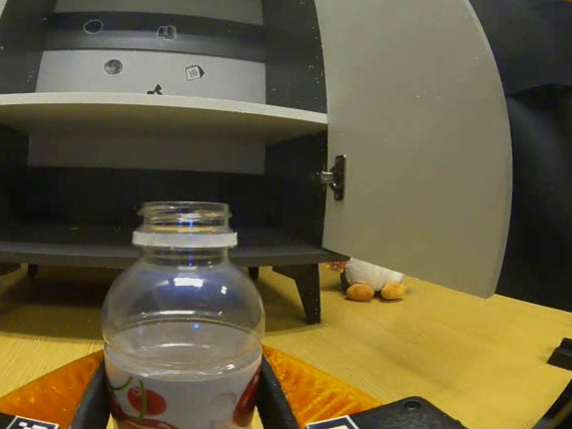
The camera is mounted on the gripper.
Q: Is the cabinet @ (145, 113) more distant from the camera than 18 centimetres?
A: Yes
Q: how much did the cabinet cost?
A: can't tell from the photo
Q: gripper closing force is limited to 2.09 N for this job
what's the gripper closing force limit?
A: 2.09 N
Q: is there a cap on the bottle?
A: no, it's open
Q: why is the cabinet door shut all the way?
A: it isn't, the door is open
Q: Depth reading at the spot at (64, 298)? No need to be exact. Don't use digits.
A: Forty-two centimetres
Q: depth from camera for the spot at (137, 324)
No need to be exact. Don't use digits.
A: Nine centimetres
